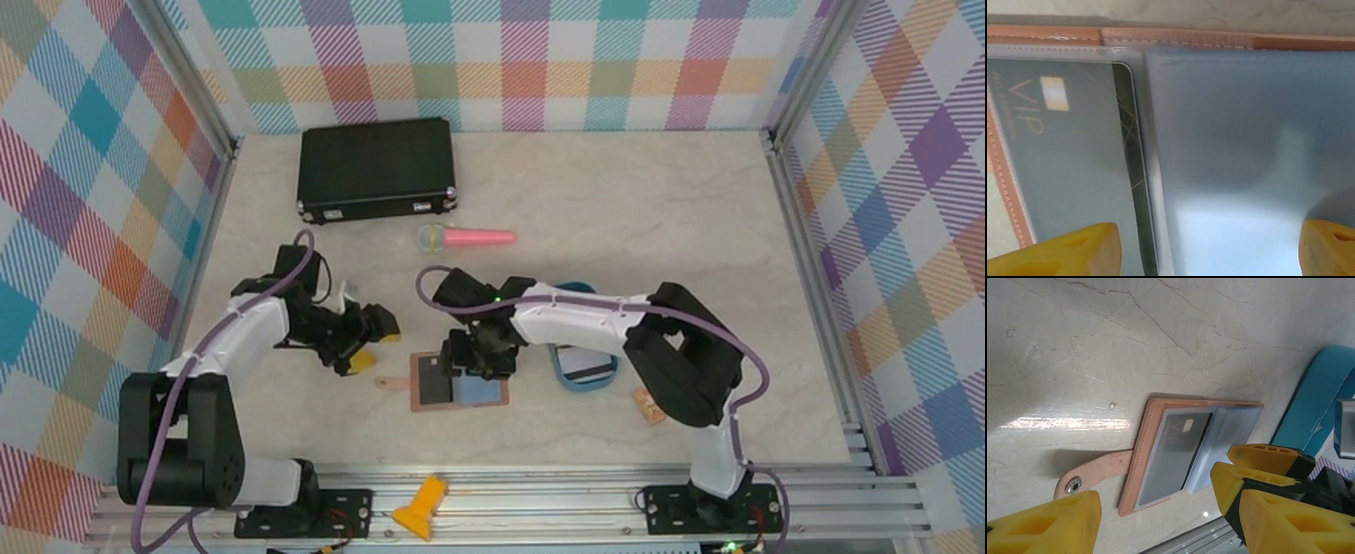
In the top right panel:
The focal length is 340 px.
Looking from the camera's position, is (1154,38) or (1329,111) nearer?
(1329,111)

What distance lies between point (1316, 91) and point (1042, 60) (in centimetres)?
7.9

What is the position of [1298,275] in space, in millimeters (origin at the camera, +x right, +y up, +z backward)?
(38, -41, -101)

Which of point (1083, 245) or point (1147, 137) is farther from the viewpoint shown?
point (1147, 137)

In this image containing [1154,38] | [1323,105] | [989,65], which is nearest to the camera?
[1323,105]

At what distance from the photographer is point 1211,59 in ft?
0.260

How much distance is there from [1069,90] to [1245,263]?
0.246 feet

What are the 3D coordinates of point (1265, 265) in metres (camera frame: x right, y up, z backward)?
(0.028, -0.038, -0.103)

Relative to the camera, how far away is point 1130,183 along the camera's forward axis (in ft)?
0.373

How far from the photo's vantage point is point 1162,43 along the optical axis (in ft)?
0.309

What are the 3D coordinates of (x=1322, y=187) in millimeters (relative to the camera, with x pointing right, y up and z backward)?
(38, -13, -84)

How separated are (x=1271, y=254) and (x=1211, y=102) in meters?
0.050

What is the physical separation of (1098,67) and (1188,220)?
0.053 m

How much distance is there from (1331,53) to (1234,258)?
67mm

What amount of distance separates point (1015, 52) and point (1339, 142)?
9.8cm

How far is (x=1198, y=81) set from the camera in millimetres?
83

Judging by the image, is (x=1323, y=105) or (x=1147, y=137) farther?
(x=1147, y=137)

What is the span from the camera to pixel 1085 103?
0.346ft

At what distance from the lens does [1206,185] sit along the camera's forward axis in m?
0.097

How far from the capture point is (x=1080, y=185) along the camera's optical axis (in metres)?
0.124

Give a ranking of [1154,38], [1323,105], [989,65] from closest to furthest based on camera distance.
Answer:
[1323,105] → [1154,38] → [989,65]

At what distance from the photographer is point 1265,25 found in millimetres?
80

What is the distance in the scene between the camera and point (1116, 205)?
0.397ft
